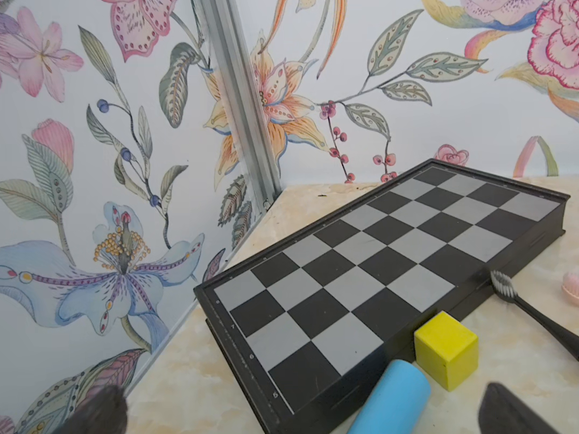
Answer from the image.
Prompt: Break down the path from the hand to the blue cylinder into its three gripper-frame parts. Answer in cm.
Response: That's 4.7cm to the right, 10.8cm down and 6.8cm forward.

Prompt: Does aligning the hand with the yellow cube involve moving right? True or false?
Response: True

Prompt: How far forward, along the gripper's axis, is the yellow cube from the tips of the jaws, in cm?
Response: About 10.3cm.

